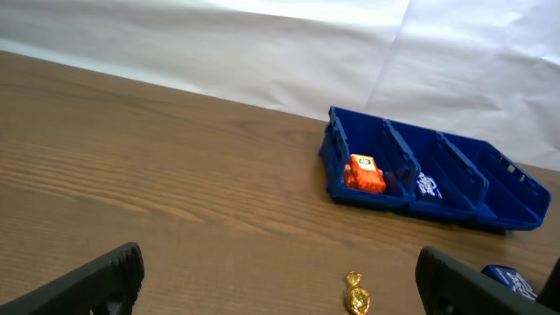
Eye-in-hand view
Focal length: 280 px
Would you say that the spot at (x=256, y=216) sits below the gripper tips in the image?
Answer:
No
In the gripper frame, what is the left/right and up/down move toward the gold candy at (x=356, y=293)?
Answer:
Right 7.2 cm, down 16.4 cm
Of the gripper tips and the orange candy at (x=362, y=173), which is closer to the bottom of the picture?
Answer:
The gripper tips
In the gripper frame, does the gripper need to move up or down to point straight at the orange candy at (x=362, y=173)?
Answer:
Down
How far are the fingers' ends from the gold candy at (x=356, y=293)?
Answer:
About 21.5 cm
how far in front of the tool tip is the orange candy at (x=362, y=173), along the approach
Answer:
About 27.8 cm
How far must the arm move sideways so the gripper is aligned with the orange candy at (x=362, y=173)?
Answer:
Right 10.5 cm
